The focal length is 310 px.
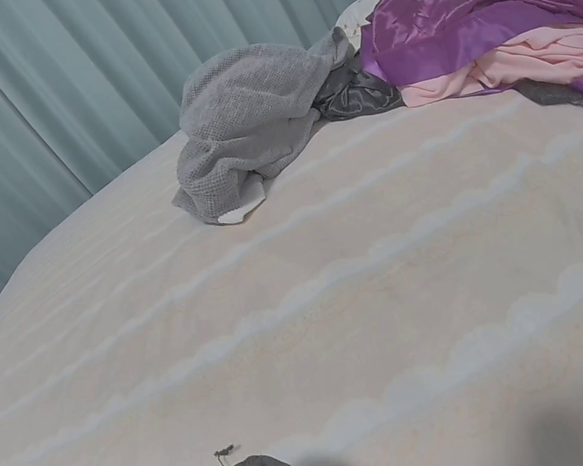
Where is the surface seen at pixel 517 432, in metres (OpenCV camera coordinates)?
(0.075, 0.058, 0.076)

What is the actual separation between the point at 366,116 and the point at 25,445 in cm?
45.8

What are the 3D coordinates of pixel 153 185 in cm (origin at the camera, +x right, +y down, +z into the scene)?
(-26.2, -9.9, 58.5)

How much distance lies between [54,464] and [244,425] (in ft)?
0.526

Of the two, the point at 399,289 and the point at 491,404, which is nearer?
the point at 491,404

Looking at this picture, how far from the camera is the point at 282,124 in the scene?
0.340 m

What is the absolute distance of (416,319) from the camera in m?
0.127

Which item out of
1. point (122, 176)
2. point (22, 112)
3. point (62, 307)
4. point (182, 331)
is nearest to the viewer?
point (182, 331)

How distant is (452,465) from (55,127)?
1726 mm

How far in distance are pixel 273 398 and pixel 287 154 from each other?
0.260 meters

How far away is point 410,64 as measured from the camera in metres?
0.299

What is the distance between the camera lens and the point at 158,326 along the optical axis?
0.206 meters

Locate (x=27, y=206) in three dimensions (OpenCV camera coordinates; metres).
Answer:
(-1.371, -0.218, 1.361)

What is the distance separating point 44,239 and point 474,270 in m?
1.472

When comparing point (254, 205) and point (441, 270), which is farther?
point (254, 205)

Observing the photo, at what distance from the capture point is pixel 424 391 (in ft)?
0.331

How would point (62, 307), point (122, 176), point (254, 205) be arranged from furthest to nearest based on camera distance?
point (122, 176) → point (62, 307) → point (254, 205)

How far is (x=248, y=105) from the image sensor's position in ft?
1.012

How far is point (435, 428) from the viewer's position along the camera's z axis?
8.9 cm

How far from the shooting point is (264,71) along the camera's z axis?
331 mm

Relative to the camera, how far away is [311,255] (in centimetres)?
19.1

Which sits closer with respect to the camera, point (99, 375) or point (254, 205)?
point (99, 375)

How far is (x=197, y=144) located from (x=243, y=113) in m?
0.058
